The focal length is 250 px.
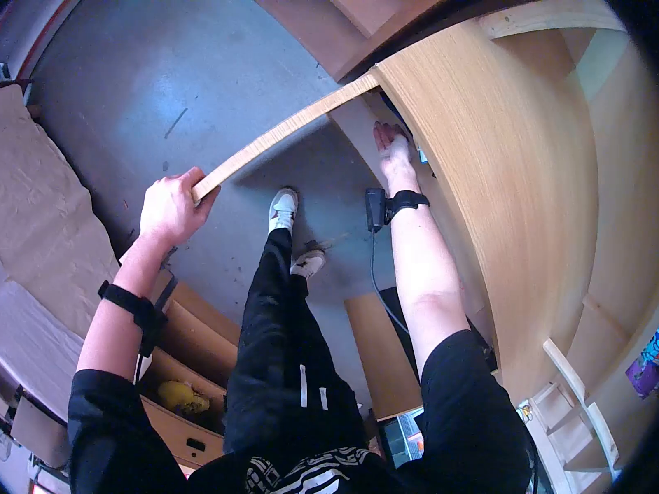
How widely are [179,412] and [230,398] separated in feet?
2.23

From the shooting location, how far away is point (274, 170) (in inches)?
39.09

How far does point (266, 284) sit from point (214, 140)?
673mm

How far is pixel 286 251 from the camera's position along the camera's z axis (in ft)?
3.03

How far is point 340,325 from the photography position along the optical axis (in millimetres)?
1316

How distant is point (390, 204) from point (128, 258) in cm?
39.2

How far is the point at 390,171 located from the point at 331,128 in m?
0.60

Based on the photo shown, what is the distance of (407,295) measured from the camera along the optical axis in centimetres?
32.3

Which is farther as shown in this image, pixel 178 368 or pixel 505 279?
pixel 178 368

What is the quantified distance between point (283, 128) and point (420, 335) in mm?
297

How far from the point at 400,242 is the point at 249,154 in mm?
242

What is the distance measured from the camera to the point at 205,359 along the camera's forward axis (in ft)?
3.04

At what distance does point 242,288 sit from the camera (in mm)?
1205

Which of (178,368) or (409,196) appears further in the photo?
(178,368)

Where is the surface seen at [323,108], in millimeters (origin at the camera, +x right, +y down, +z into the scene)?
(-5, -166, 272)

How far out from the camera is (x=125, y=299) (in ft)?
0.70

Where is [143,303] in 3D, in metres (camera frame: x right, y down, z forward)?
(-0.214, 0.067, 0.230)

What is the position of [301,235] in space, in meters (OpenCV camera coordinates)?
(-0.119, -0.051, 1.088)

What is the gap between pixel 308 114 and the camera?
0.27 m

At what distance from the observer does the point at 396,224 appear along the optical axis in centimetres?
38.4
